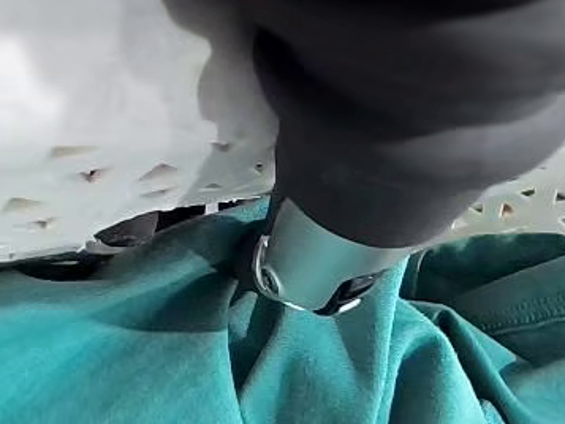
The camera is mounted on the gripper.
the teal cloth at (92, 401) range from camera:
92 millimeters.
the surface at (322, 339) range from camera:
115 millimeters.
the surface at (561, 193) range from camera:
173 millimeters.
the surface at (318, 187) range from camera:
73 millimeters.
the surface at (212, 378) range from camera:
98 millimeters.
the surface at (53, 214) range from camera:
75 millimeters.
